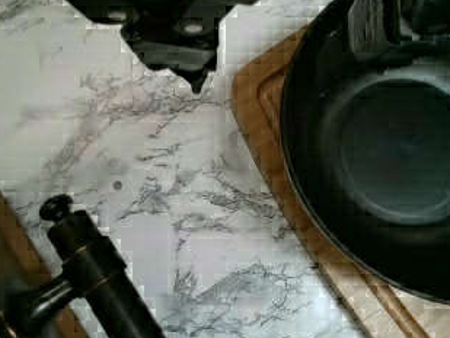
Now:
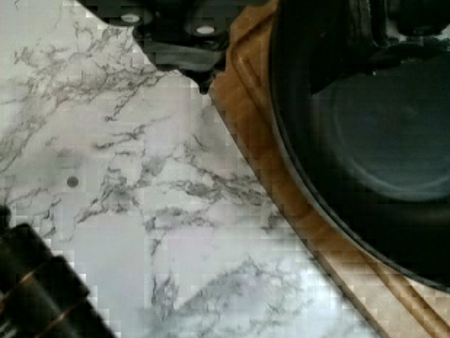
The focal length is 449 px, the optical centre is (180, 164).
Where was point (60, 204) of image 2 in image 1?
[106, 203]
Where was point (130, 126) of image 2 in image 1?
[168, 143]
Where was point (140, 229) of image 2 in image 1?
[169, 229]
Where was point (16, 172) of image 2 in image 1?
[73, 174]
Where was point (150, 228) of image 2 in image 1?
[178, 228]
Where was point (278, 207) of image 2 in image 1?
[288, 221]
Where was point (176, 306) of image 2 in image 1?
[194, 295]
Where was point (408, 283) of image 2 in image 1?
[394, 295]
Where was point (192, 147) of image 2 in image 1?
[219, 165]
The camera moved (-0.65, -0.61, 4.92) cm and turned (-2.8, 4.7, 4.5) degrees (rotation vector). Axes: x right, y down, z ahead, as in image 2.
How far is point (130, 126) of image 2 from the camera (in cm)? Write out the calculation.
Match in image 1: (168, 143)
Lens distortion: small
With the camera's turn undone = (168, 143) rotated by (2.8, -4.7, -4.5) degrees = (128, 123)
Disparity in y = 123 - 126 = -3 px, too small to triangulate
Depth ≈ 25.5 cm
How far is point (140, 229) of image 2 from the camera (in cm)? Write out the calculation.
Match in image 1: (169, 229)
Lens distortion: small
With the camera's turn undone = (169, 229) rotated by (2.8, -4.7, -4.5) degrees = (136, 209)
Disparity in y = 209 - 229 = -20 px
Pixels from centre = 209 - 164 = 45 px
Depth = (focal length · move down - pixels from centre · move ahead) / disparity = (449 · (-0.61) - 45 · 4.92) / (-20) = (-273.89 - 221.4) / (-20) = -495.29 / (-20) = 24.8 cm
